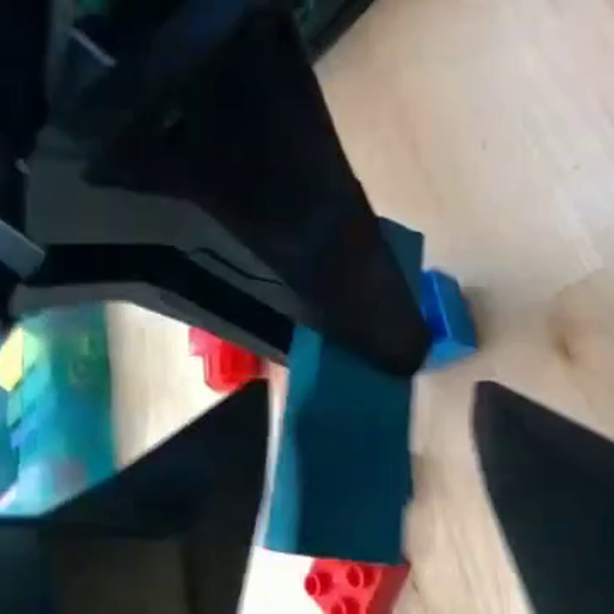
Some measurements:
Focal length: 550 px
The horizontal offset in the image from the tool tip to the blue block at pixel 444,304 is 3.3 cm to the right.
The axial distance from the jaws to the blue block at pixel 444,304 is 9.9 cm.
